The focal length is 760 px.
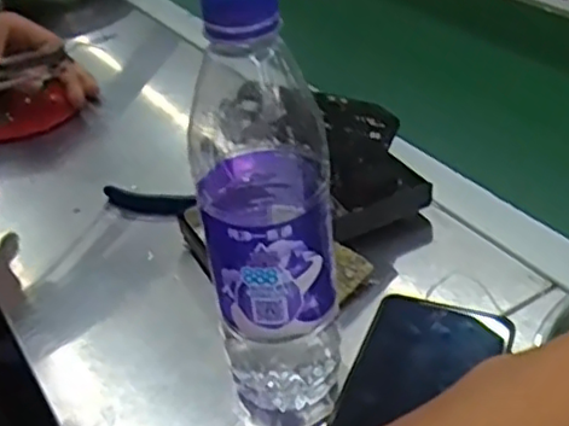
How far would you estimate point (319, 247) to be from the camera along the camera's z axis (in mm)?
363

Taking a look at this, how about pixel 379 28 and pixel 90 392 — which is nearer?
pixel 90 392

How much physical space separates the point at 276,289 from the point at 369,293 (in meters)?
0.150

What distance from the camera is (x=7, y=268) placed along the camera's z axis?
2.010 ft

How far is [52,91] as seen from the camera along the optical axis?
28.50 inches

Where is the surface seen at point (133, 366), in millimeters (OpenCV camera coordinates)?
(-90, 92, 456)

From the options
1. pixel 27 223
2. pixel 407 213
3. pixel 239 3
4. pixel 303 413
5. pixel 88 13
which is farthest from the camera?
pixel 88 13

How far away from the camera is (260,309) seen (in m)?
0.368

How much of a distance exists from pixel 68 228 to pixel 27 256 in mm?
44

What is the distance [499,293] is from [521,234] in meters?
0.124

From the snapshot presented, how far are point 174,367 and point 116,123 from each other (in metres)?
0.316

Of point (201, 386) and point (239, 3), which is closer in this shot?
point (239, 3)

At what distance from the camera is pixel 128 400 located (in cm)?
43.6

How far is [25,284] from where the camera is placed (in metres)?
0.650

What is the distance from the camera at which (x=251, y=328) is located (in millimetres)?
378

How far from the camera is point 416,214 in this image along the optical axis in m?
0.552

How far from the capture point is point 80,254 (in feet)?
2.271

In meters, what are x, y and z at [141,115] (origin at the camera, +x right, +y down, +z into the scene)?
(-0.131, -0.090, 0.698)

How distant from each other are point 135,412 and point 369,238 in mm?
204

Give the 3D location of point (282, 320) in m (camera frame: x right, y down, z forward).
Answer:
(-0.001, 0.052, 0.372)

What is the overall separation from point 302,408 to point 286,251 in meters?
0.113

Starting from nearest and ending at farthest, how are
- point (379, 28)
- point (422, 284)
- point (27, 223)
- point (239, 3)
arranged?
point (239, 3), point (422, 284), point (27, 223), point (379, 28)

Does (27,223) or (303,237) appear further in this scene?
(27,223)
